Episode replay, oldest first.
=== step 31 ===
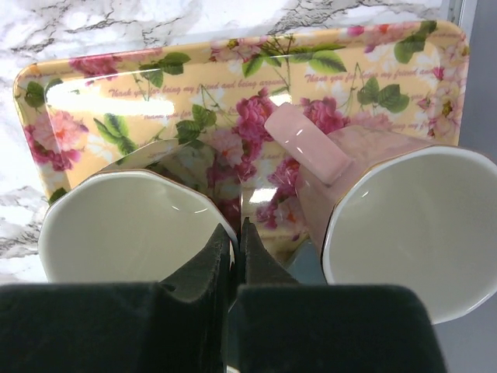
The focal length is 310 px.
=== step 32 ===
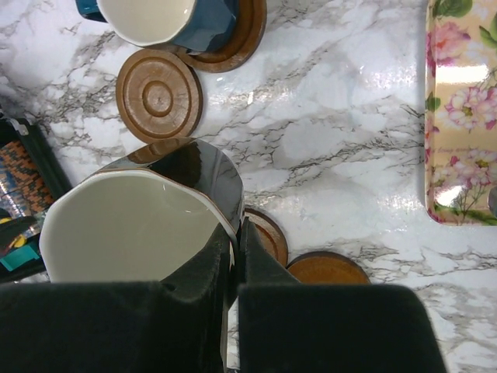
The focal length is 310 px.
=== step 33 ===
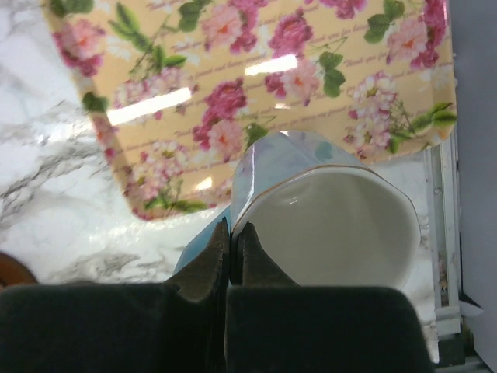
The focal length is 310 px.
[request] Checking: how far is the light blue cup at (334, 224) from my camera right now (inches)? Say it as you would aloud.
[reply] eight inches
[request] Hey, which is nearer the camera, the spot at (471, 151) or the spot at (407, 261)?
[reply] the spot at (407, 261)
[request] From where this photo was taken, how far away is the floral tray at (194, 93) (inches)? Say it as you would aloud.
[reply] ten inches
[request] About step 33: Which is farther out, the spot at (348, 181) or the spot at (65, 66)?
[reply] the spot at (65, 66)
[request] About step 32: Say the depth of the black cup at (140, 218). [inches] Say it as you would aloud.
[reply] seven inches
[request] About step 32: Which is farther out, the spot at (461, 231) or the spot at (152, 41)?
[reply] the spot at (461, 231)
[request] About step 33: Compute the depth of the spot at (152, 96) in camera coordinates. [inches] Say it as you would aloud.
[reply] ten inches
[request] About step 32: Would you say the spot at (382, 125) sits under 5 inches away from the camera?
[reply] no
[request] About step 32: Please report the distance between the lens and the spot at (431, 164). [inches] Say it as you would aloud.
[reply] eleven inches
